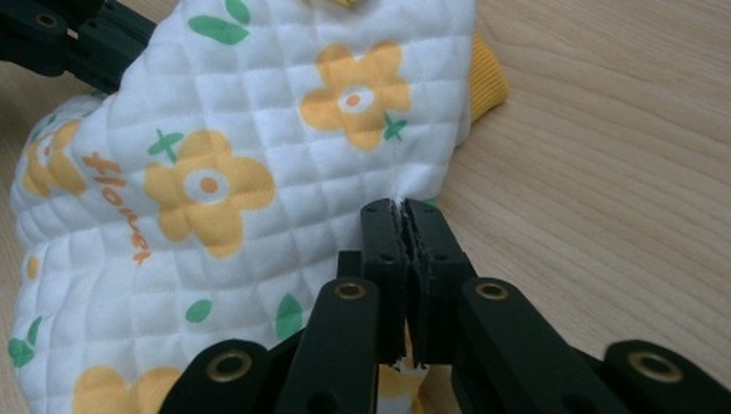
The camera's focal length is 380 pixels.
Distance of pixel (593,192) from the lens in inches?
5.0 in
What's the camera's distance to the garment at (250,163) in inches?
3.3 in
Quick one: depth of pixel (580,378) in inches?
2.0 in
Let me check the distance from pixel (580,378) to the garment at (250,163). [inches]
2.8 in
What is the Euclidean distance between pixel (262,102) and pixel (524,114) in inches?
4.1 in
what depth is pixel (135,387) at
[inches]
3.5 in
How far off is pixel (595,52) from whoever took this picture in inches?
6.0 in
